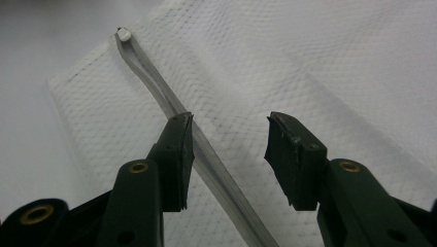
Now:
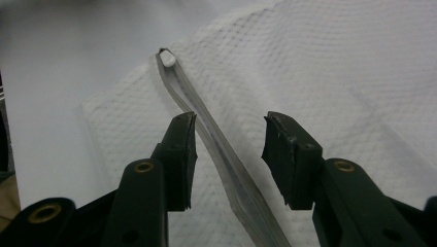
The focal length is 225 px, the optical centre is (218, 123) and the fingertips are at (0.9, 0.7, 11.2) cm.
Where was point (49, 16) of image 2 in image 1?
[13, 7]
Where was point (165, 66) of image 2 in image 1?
[122, 41]
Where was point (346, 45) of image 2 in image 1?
[280, 15]
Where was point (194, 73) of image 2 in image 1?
[148, 46]
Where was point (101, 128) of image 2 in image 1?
[67, 100]
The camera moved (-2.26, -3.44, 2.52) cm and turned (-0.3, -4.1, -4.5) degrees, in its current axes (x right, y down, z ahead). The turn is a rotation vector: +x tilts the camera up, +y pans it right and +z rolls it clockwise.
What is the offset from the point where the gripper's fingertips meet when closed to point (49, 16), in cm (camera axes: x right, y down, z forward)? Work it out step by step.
Same point in image 1: (13, 7)
Lens distortion: small
With the camera's turn undone = (13, 7) rotated by (0.3, 4.1, 4.5) degrees = (49, -2)
Parallax in y = -2 - 16 = -18 px
Pixels from centre = -2 - 123 = -125 px
Depth = (focal length × move down - pixels from centre × move ahead) / parallax = (225 × (-3.44) - (-125) × 2.52) / (-18) = (-774 - (-315)) / (-18) = -459 / (-18) = 25.5 cm
Right of the camera ≈ -19.3 cm
Down from the camera ≈ -12.2 cm
Offset = (right, down, depth) - fingertips = (-19.3, -12.2, 25.5) - (0.9, 0.7, 11.2) = (-20.2, -12.9, 14.3) cm
Is that point where the fingertips would close? no
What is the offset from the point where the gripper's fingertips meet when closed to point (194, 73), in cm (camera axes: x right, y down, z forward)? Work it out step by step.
Same point in image 1: (148, 46)
Lens distortion: small
With the camera's turn undone = (148, 46) rotated by (0.3, 4.1, 4.5) degrees = (171, 42)
Parallax in y = 42 - 73 = -31 px
Pixels from centre = 42 - 123 = -81 px
Depth = (focal length × move down - pixels from centre × move ahead) / parallax = (225 × (-3.44) - (-81) × 2.52) / (-31) = (-774 - (-204.12)) / (-31) = -569.88 / (-31) = 18.4 cm
Right of the camera = (x - centre x) × depth / focal length = (194 - 218) × 18.4 / 225 = -2.0 cm
Down from the camera = (y - centre y) × depth / focal length = (73 - 123) × 18.4 / 225 = -4.1 cm
Offset = (right, down, depth) - fingertips = (-2.0, -4.1, 18.4) - (0.9, 0.7, 11.2) = (-2.9, -4.8, 7.2) cm
Is that point where the fingertips would close? no
